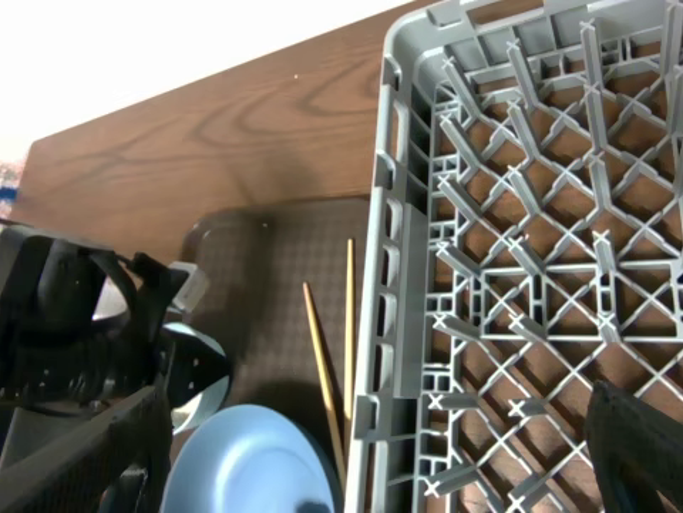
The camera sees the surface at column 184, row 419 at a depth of 49.0 centimeters.
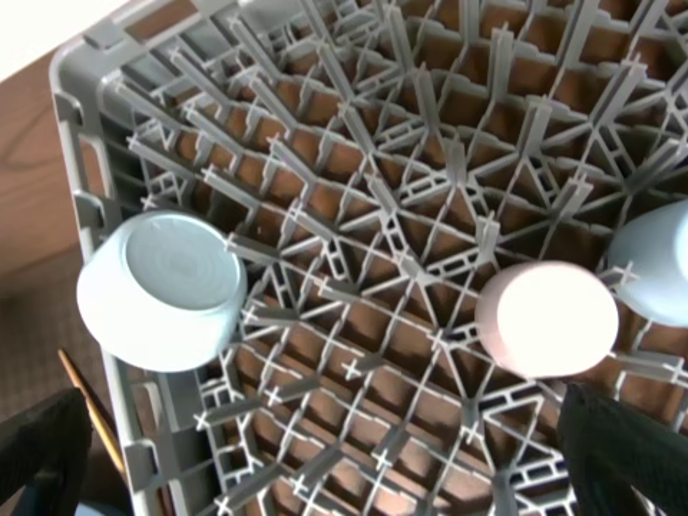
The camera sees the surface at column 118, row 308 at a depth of 28.2 centimeters.
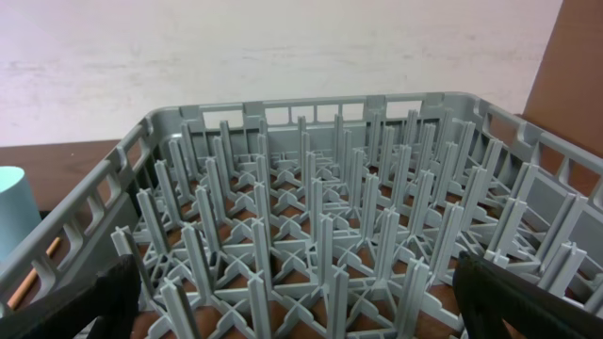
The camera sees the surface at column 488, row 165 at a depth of 36.1 centimeters.
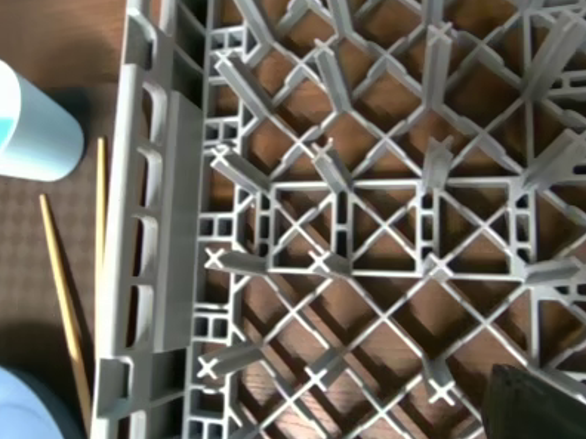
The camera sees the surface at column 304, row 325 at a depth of 29.7 centimeters.
